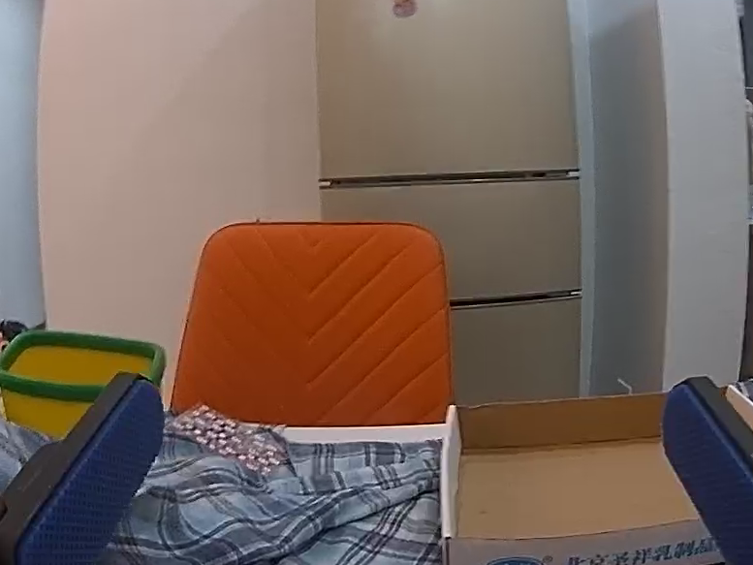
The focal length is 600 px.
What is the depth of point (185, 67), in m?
1.576
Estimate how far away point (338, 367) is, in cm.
71.3
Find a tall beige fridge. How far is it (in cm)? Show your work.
Position in the image: (446, 42)
Opposite edges: (320, 112), (573, 105)
Size in pixels = √((573 − 320)² + (112 − 105)²) = 253 px
True size ≈ 50.2 cm
Depth = focal length × true size / size in pixels = 600 × 50.2 / 253 = 119.1 cm
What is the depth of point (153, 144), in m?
1.576
